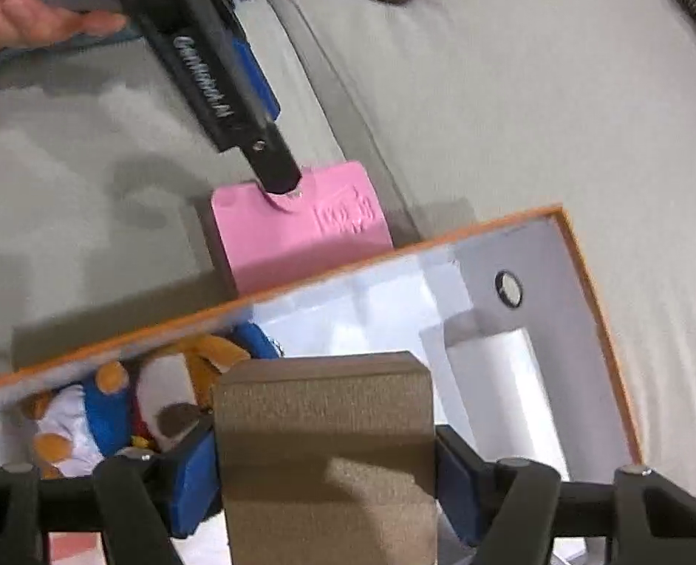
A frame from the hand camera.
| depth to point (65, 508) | 79 mm. |
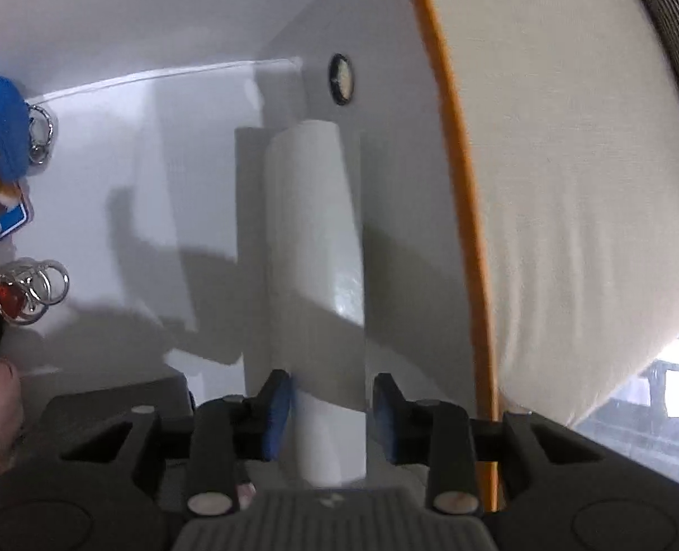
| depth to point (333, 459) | 122 mm. |
